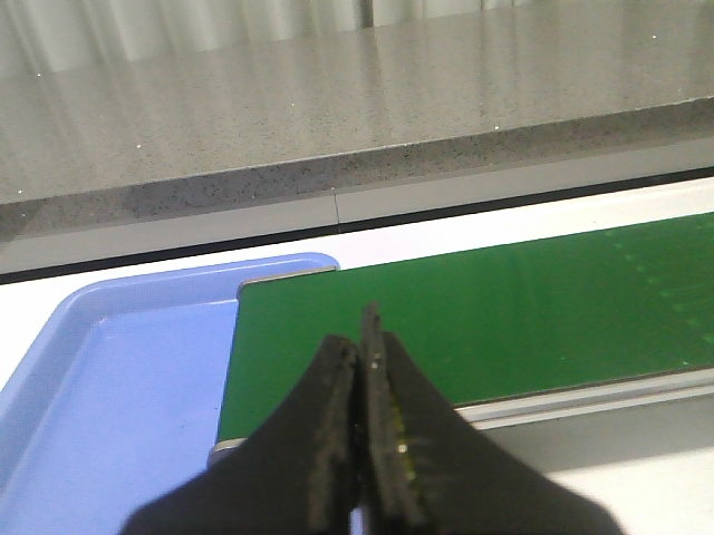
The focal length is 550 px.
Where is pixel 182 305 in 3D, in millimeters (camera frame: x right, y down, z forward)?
(-170, 61, 531)

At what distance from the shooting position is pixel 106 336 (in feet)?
1.671

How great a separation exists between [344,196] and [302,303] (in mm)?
214

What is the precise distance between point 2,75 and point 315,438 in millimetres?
1281

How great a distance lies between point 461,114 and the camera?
2.058 feet

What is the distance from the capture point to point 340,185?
588 mm

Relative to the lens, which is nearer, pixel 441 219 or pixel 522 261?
pixel 522 261

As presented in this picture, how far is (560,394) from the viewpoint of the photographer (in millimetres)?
307

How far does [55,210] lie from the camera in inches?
22.86

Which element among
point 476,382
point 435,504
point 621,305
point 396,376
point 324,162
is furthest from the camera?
point 324,162

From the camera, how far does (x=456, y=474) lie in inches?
2.66

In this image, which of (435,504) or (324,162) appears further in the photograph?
(324,162)

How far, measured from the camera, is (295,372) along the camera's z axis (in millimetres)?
349

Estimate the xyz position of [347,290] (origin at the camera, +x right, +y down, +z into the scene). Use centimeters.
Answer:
(-0.8, 3.6, 41.3)

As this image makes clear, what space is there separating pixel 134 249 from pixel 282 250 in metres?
0.167

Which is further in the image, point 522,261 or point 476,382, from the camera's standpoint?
point 522,261

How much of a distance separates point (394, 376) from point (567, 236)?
37.2 cm

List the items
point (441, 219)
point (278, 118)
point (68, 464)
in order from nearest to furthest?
point (68, 464) < point (441, 219) < point (278, 118)

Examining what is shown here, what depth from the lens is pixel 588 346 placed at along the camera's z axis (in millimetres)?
330

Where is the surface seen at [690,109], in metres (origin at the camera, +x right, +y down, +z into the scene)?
(0.337, -0.135, 0.560)

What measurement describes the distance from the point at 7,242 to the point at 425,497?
0.661 metres

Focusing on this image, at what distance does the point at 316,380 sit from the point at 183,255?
1.847 feet

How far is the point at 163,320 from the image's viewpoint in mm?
518
